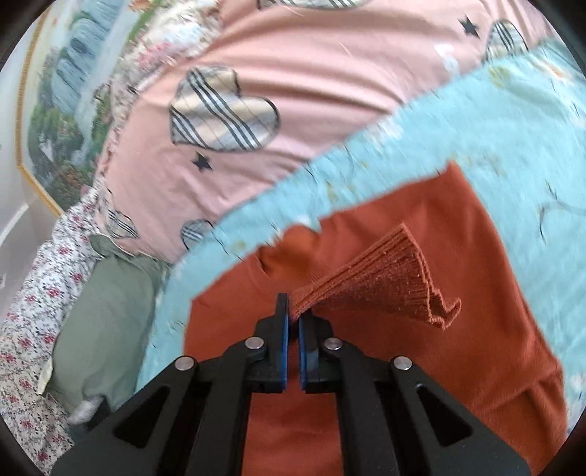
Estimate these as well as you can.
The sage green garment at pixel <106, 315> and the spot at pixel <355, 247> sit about 67.1 centimetres from each other.
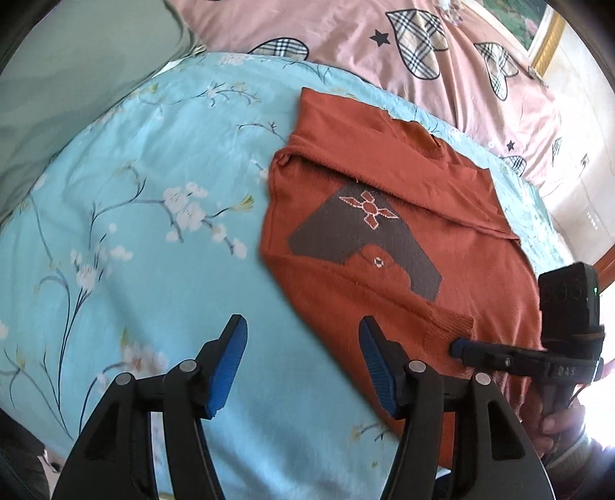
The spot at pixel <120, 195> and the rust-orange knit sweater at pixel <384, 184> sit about 29.2 centimetres from each other.
